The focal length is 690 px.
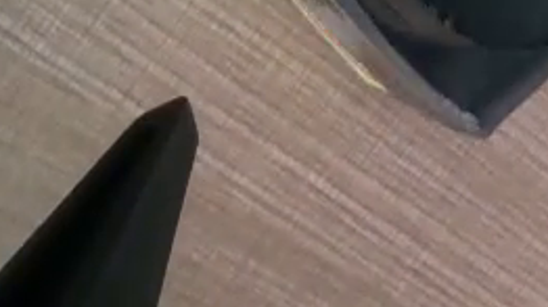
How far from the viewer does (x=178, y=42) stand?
19.7 cm

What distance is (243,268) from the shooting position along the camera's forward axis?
20.7 centimetres

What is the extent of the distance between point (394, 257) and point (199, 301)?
0.194ft

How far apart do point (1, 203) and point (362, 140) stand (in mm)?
100

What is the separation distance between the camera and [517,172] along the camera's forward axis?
0.681 feet

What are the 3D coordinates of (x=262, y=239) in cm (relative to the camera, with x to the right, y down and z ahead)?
(-0.3, 2.5, 20.6)

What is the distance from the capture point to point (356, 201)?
0.206 meters

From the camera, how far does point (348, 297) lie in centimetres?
21.0

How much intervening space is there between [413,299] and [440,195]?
3.4cm

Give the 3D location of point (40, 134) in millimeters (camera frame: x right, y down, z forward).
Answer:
(-61, -5, 199)

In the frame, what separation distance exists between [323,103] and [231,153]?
3.0cm

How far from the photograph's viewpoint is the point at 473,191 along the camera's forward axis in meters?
0.208

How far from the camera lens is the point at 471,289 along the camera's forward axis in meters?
0.212

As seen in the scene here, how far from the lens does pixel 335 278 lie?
20.9 centimetres

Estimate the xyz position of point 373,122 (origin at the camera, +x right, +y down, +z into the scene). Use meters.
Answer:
(0.030, -0.010, 0.204)

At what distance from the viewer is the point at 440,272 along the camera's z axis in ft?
0.690
